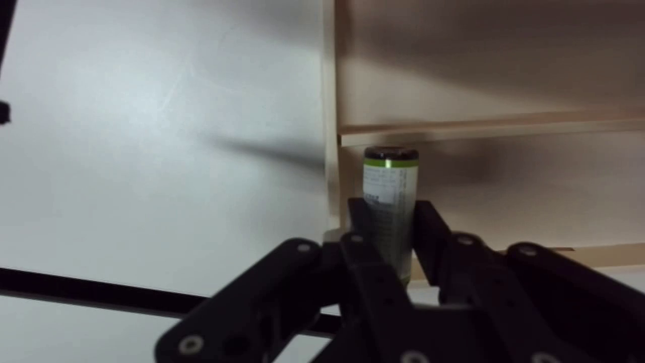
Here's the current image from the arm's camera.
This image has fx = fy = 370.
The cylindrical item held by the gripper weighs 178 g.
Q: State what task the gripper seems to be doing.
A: Placing or picking up a cylinder
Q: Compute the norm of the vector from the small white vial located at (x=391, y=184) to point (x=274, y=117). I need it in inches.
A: 3.6 in.
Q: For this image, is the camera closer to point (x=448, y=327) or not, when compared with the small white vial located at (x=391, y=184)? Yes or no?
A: Yes.
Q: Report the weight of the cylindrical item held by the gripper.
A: 178 g
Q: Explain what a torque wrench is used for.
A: A torque wrench is used to tighten bolts or nuts to a specific torque.
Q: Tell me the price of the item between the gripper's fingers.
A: Can't tell from the photo
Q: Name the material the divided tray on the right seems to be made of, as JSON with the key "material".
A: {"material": "wood"}
